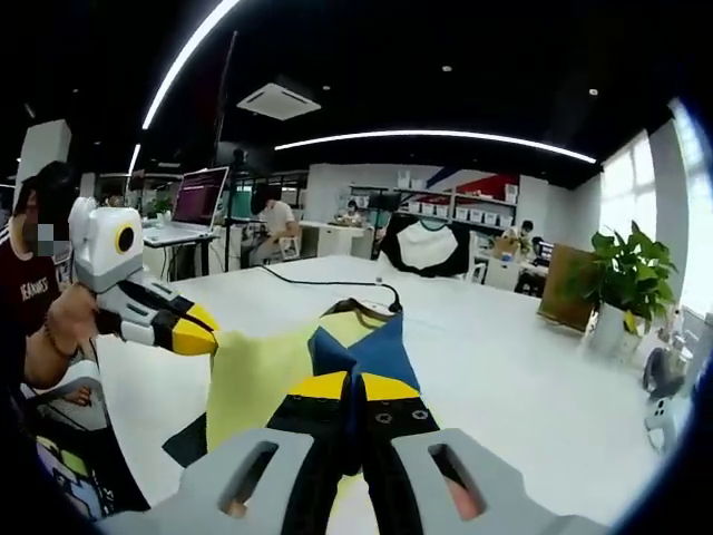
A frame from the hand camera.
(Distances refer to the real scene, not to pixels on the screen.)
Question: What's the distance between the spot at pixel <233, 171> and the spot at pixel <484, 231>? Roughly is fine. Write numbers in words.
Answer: Fifteen feet

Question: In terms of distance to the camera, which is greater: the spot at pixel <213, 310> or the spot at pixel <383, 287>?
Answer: The spot at pixel <383, 287>

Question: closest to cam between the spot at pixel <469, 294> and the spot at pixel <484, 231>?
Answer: The spot at pixel <469, 294>

